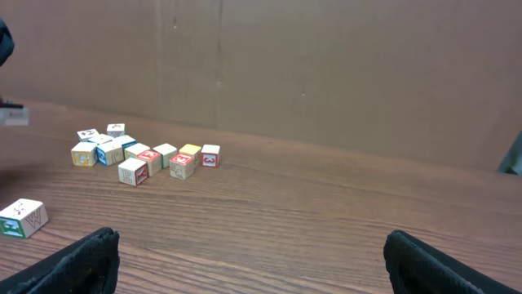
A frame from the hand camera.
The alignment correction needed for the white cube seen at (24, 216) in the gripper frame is 26.1 centimeters to the left and 12.1 centimeters down.
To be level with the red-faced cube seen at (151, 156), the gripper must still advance 31.3 centimeters.
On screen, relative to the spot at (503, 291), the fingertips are higher.
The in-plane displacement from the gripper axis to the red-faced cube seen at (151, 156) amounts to 17.7 centimeters to the left and 12.4 centimeters down.
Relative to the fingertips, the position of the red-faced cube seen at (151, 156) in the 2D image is higher.
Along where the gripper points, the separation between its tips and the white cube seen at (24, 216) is 15.9 centimeters.
